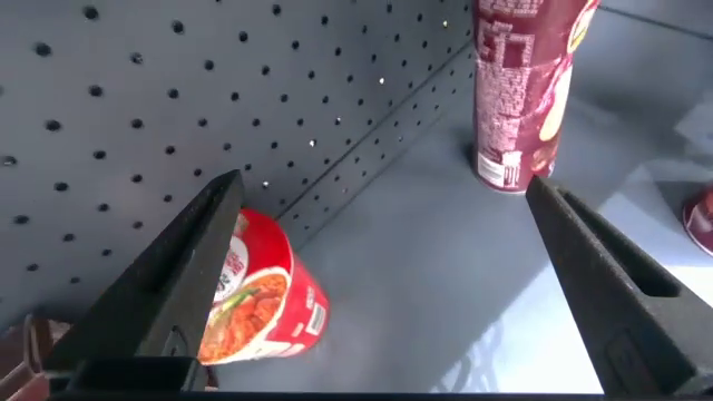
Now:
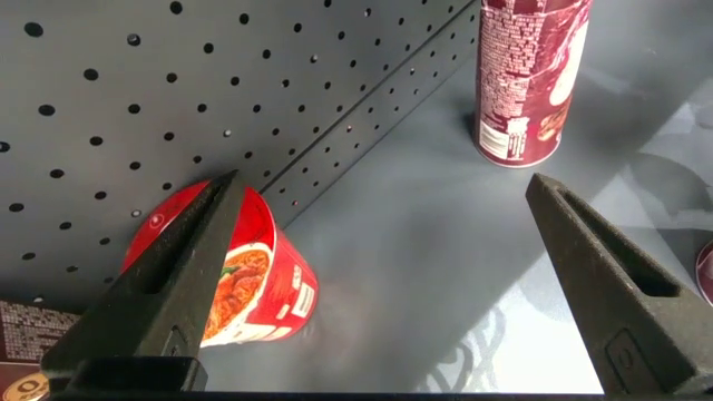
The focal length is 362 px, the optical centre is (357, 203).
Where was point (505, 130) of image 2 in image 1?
[500, 162]
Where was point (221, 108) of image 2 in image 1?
[242, 146]
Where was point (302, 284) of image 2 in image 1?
[315, 304]
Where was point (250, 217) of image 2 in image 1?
[268, 243]
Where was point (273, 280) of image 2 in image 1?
[289, 300]
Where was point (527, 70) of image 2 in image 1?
[517, 112]
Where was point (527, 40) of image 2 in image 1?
[516, 88]
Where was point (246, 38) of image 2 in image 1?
[267, 86]
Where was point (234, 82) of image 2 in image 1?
[255, 124]
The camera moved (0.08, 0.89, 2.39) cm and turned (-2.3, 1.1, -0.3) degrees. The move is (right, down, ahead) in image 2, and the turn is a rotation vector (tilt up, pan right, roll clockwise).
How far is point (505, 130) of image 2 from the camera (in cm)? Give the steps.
Same point in image 1: (500, 162)
Lens distortion: small
With the camera's turn undone = (500, 162) rotated by (2.3, -1.1, 0.3) degrees = (493, 148)
Parallax in y = 148 - 130 = 18 px
Pixels from centre = 148 - 203 = -55 px
Depth = (focal length * move down - pixels from centre * move ahead) / parallax = (362 * 0.89 - (-55) * 2.39) / 18 = (322.18 - (-131.45)) / 18 = 453.63 / 18 = 25.2 cm
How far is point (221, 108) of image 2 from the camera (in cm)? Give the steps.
Same point in image 1: (242, 146)
Lens distortion: small
With the camera's turn undone = (242, 146) rotated by (2.3, -1.1, 0.3) degrees = (234, 130)
Parallax in y = 130 - 108 = 22 px
Pixels from centre = 130 - 203 = -73 px
Depth = (focal length * move down - pixels from centre * move ahead) / parallax = (362 * 0.89 - (-73) * 2.39) / 22 = (322.18 - (-174.47)) / 22 = 496.65 / 22 = 22.6 cm
